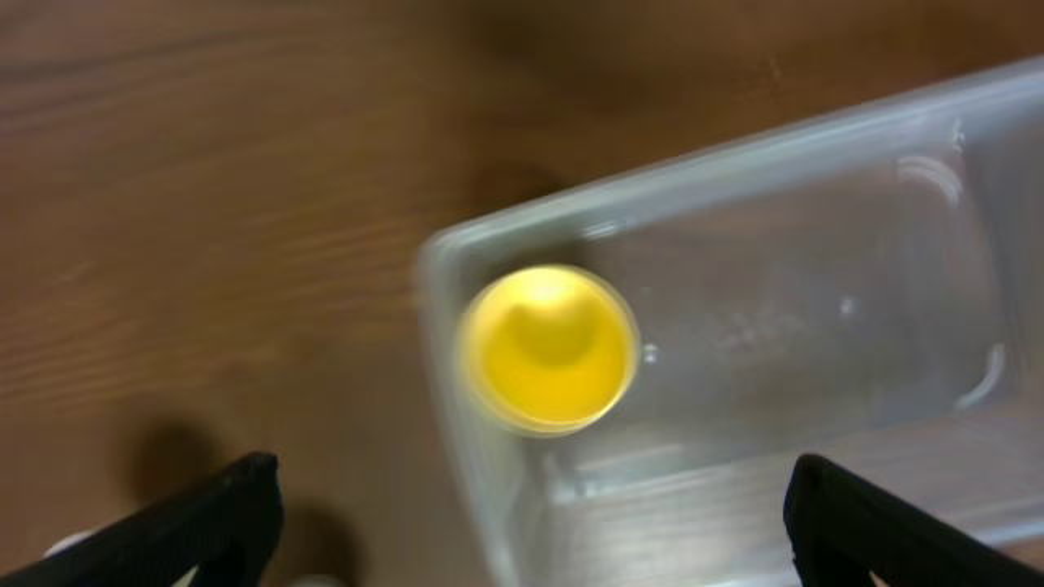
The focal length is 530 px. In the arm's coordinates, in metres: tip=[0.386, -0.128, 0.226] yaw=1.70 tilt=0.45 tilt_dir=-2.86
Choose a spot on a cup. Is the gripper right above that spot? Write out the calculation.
Cup: at (547, 346)
Going straight down, the gripper lands at: (548, 359)
Error right in the image ~ -0.001 m
Error up in the image ~ 0.007 m
Image right, in the arm's axes = (cos(yaw), sin(yaw)) = (cos(1.70), sin(1.70)) = (-0.129, 0.992)
Image up, in the arm's axes = (-sin(yaw), cos(yaw)) = (-0.992, -0.129)
Move = error right * image right + error up * image up = -0.001 * (-0.129, 0.992) + 0.007 * (-0.992, -0.129) = (-0.007, -0.002) m
New position = tip + move = (0.386, -0.128) + (-0.007, -0.002) = (0.379, -0.130) m
Distance to move = sqrt((-0.007)**2 + (-0.002)**2) = 0.007 m
Lined up (within 0.02 m)? 0.007 < 0.02, so yes
